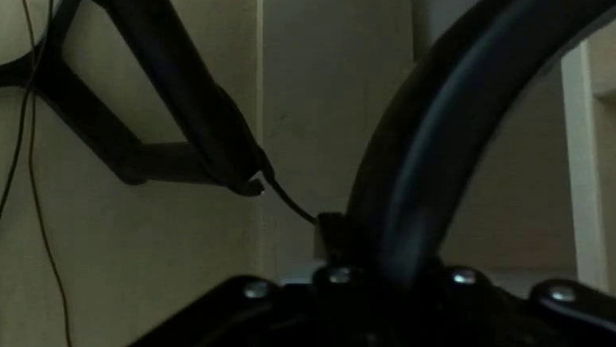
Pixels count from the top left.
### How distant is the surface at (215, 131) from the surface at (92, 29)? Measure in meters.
0.352 meters.

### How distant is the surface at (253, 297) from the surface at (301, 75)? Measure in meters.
0.723 meters.

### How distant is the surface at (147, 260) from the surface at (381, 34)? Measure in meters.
0.478 meters.

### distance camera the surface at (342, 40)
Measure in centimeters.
86.0 centimeters.

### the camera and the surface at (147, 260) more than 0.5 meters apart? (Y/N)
Y.

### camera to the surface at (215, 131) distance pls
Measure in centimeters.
46.2 centimeters.

